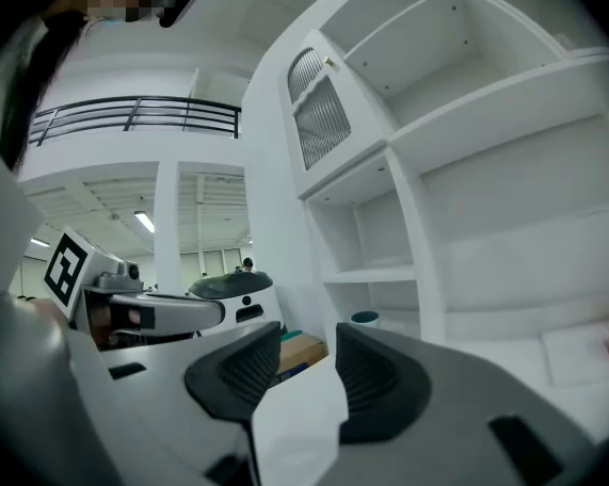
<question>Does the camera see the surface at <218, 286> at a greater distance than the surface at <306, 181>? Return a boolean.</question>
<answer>true</answer>
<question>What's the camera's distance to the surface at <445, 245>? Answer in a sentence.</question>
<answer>I'd estimate 36.8 centimeters.</answer>
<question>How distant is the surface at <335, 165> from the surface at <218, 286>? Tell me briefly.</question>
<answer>approx 82.8 centimeters</answer>
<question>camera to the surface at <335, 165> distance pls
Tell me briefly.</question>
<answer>35.3 centimeters or so.</answer>
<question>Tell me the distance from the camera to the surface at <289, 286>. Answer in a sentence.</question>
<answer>I'd estimate 106.8 centimeters.</answer>
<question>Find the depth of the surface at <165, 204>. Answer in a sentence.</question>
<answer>The depth is 128.8 centimeters.</answer>
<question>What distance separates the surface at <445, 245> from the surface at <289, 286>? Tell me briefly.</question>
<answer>Close to 90.6 centimeters.</answer>
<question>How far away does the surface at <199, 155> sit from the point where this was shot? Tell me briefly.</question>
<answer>156.1 centimeters, roughly.</answer>
